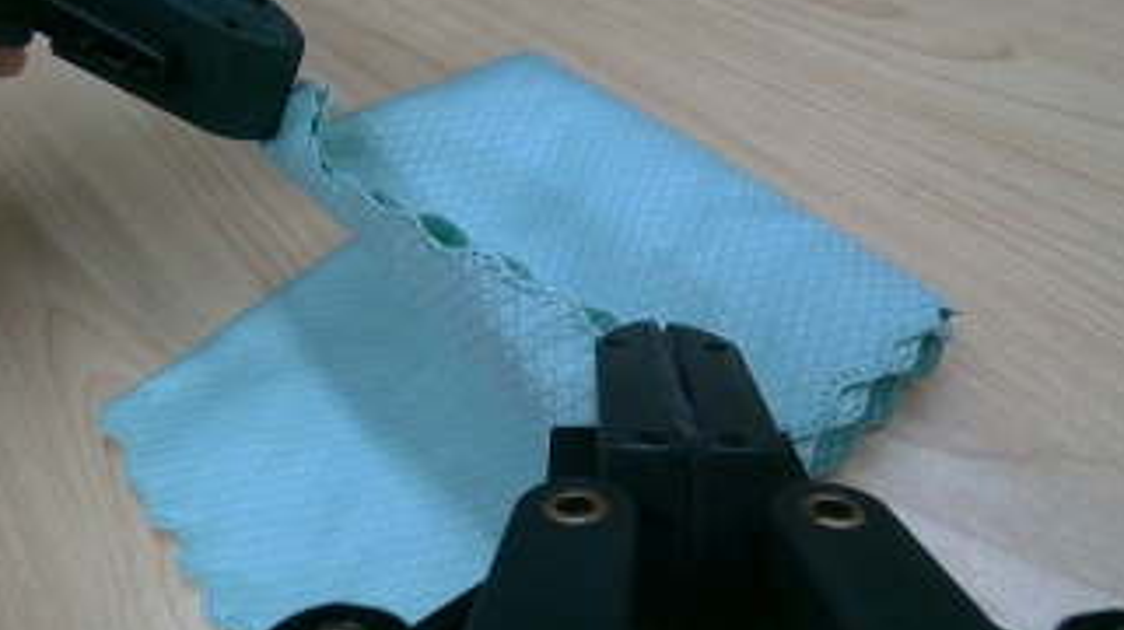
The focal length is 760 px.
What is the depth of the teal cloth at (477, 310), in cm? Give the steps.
Physical size ~ 15.6 cm
Endpoints: (119, 438), (788, 200)
Apparent size = sqrt((788 - 119)**2 + (438 - 200)**2) = 710 px
Distance = focal length * physical size / apparent size = 760 * 15.6 / 710 = 16.7 cm
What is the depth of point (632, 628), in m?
0.059
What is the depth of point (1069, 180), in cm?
17.4
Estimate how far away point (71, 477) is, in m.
0.169
